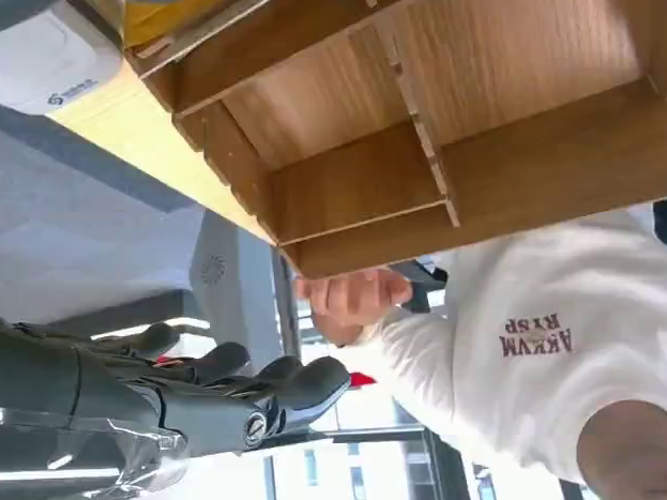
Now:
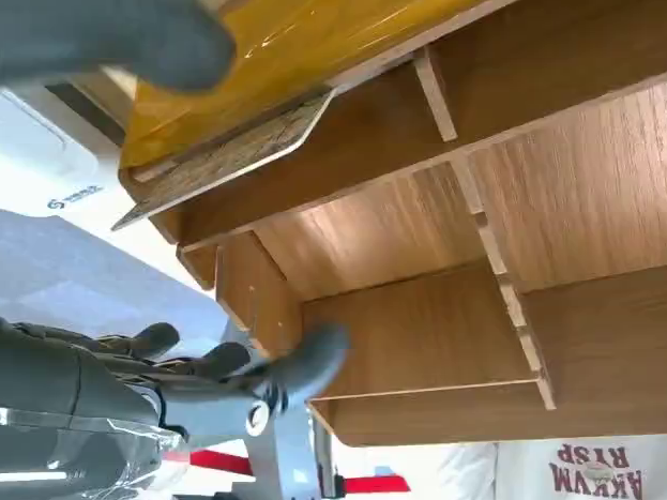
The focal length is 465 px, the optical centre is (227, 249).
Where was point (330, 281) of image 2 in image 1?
[291, 150]
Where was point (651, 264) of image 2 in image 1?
[529, 113]
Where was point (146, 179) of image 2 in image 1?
[146, 55]
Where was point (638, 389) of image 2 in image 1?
[514, 202]
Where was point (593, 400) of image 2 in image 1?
[485, 215]
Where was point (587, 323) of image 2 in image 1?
[484, 162]
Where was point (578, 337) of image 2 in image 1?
[478, 173]
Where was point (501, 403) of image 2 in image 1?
[423, 228]
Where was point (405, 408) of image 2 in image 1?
[354, 245]
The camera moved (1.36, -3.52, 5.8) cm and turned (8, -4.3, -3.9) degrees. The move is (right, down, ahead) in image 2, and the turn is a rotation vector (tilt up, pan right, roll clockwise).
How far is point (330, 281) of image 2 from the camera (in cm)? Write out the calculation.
In image 1: (291, 150)
Lens distortion: small
With the camera's turn undone = (291, 150) rotated by (-8, 4.3, 3.9) degrees = (330, 221)
Shift in y = 221 − 281 = -60 px
Pixels from centre = 221 − 249 = -28 px
Depth = (focal length × move down − pixels from centre × move ahead) / shift = (465 × (-3.52) − (-28) × 5.8) / (-60) = (-1636.8 − (-162.4)) / (-60) = -1474.4 / (-60) = 24.6 cm
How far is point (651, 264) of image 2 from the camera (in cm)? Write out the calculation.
In image 1: (529, 113)
Lens distortion: small
With the camera's turn undone = (529, 113) rotated by (-8, 4.3, 3.9) degrees = (578, 198)
Shift in x = 578 − 651 = -73 px
Pixels from centre = 578 − 227 = 351 px
Depth = (focal length × move right − pixels from centre × move ahead) / shift = (465 × 1.36 − 351 × 5.8) / (-73) = (632.4 − 2035.8) / (-73) = -1403.4 / (-73) = 19.2 cm
